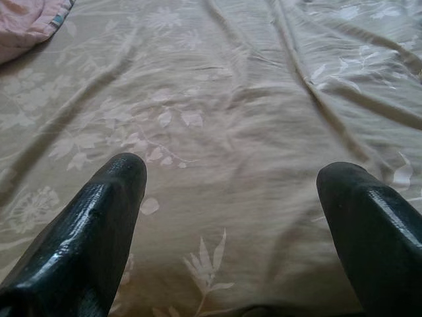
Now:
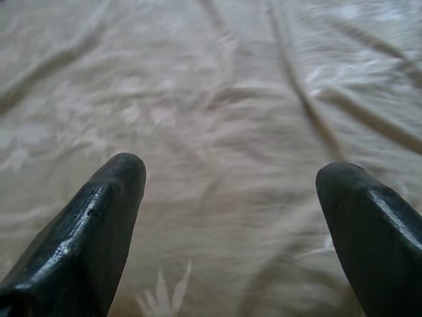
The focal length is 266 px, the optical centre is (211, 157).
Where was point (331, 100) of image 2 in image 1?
[336, 91]
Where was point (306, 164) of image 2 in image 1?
[317, 146]
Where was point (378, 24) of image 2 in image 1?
[376, 22]
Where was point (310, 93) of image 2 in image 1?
[317, 87]
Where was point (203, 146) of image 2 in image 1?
[227, 139]
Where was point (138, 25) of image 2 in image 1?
[162, 46]
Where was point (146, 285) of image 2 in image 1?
[190, 250]
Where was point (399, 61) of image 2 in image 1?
[397, 52]
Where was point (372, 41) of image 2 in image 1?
[370, 38]
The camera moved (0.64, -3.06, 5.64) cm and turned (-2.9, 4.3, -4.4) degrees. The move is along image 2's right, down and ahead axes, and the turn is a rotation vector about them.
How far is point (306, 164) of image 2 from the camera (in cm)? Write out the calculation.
In image 1: (317, 146)
Lens distortion: small
Without the rotation = (317, 146) rotated by (2.9, -4.3, 4.4) degrees = (296, 140)
Shift in y = 140 - 164 = -24 px
Pixels from centre = 140 - 157 = -17 px
Depth = (focal length * move down - pixels from centre * move ahead) / shift = (266 * (-3.06) - (-17) * 5.64) / (-24) = (-813.96 - (-95.88)) / (-24) = -718.08 / (-24) = 29.9 cm
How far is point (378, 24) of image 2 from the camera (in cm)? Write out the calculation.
In image 1: (376, 22)
Lens distortion: small
Without the rotation = (376, 22) rotated by (2.9, -4.3, 4.4) degrees = (363, 23)
Shift in x = 363 - 378 = -15 px
Pixels from centre = 363 - 211 = 152 px
Depth = (focal length * move right - pixels from centre * move ahead) / shift = (266 * 0.64 - 152 * 5.64) / (-15) = (170.24 - 857.28) / (-15) = -687.04 / (-15) = 45.8 cm
